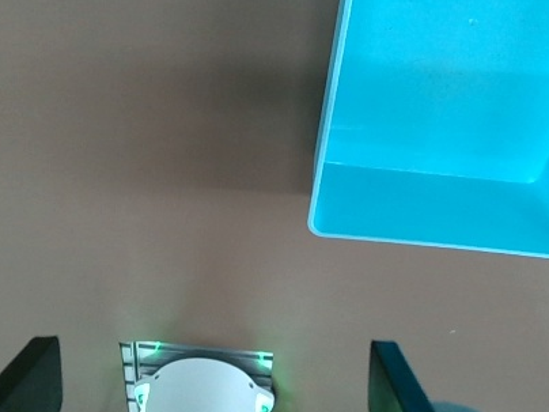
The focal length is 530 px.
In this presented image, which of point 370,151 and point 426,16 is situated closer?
point 426,16

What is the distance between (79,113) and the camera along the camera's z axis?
48.7 centimetres

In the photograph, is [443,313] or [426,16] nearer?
[426,16]

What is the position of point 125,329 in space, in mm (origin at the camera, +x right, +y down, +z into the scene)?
(-187, 154, 667)

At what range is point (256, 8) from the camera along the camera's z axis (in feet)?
1.398

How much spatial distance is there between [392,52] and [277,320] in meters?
0.349

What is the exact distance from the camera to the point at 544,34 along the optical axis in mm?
433

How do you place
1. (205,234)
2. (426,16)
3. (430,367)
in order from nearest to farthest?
(426,16) < (205,234) < (430,367)

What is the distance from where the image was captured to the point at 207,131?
1.627 feet

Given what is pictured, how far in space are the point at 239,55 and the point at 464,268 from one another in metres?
0.340

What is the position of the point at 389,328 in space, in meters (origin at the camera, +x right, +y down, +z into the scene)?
(0.137, 0.146, 0.650)

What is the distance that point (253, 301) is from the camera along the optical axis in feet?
2.063

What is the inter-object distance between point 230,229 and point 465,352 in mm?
340

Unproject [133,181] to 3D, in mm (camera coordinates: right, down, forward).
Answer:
(-144, -25, 532)

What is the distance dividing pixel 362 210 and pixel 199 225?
188 mm

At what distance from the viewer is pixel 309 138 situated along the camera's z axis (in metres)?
0.497

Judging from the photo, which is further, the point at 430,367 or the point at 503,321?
the point at 430,367

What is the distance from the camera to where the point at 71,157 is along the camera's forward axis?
51.6cm

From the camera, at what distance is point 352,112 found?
480 millimetres

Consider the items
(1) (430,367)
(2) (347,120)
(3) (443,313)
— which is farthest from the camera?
(1) (430,367)

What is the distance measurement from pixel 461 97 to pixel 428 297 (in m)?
0.250

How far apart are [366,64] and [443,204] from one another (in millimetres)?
144

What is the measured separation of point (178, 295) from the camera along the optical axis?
0.628 m
